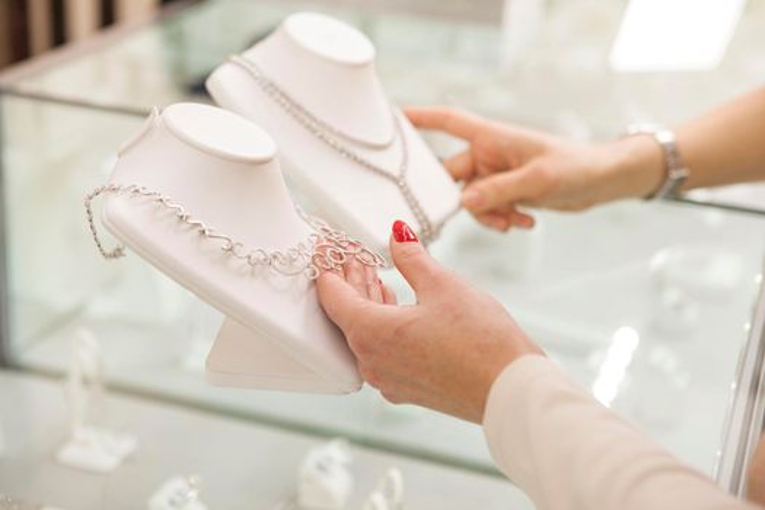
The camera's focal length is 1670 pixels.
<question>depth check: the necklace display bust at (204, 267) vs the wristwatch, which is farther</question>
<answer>The wristwatch</answer>
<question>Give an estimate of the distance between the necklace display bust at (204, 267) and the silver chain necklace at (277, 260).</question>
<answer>1.9 in</answer>
